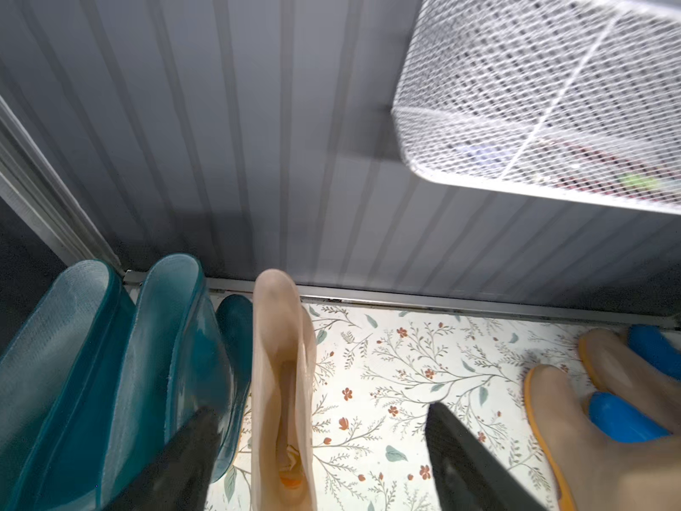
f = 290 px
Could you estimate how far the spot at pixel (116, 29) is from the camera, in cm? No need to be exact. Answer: 24
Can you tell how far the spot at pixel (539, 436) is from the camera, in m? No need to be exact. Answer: 0.46
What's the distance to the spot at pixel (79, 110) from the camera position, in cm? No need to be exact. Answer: 29
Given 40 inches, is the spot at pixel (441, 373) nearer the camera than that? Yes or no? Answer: Yes.
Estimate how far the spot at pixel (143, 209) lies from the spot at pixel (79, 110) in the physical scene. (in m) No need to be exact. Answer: 0.14
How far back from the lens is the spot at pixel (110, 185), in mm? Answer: 367
